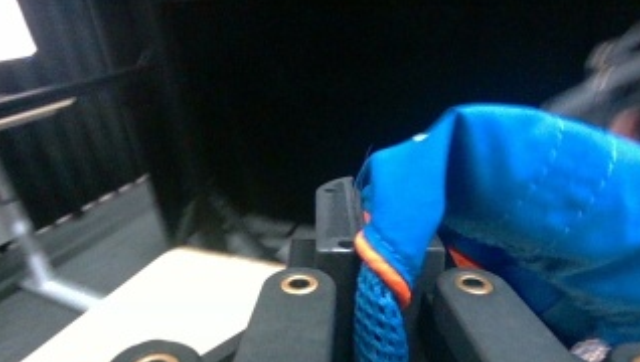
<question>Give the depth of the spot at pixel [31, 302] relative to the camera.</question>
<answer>163cm.</answer>
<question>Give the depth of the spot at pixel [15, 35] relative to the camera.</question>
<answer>126cm.</answer>
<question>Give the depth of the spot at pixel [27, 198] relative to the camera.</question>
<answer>206cm.</answer>
